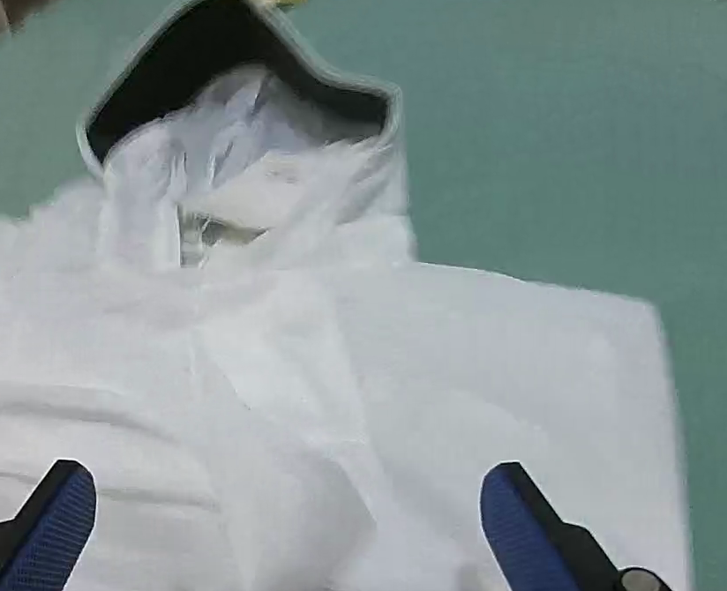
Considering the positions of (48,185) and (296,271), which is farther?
(48,185)

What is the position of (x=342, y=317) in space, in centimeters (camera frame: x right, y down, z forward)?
(-1.0, 1.0, 25.1)

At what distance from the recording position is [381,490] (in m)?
0.195

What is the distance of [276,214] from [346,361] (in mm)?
111

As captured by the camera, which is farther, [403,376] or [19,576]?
[403,376]

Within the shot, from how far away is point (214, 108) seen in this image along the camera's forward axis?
392mm

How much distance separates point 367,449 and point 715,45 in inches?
27.80

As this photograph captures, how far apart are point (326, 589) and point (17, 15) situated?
81.93 inches

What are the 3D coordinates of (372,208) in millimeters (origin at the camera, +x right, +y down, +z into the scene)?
(6, -48, 300)

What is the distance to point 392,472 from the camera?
7.86 inches

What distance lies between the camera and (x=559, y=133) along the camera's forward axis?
0.382 m

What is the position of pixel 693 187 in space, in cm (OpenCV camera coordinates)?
(23.7, -7.9, 33.2)

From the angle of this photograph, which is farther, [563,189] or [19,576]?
[563,189]

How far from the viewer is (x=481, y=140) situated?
37.5 centimetres

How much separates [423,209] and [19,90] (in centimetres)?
59.5

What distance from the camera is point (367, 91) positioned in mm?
328

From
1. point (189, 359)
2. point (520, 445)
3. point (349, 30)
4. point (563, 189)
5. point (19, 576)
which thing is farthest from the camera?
point (349, 30)

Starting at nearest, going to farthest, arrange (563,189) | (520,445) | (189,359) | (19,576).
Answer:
(19,576) → (520,445) → (189,359) → (563,189)

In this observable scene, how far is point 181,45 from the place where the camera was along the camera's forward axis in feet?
1.135

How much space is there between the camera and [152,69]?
34.3cm

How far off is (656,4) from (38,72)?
3.052 ft

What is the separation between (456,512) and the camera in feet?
0.614

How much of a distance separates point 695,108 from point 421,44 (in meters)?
0.282
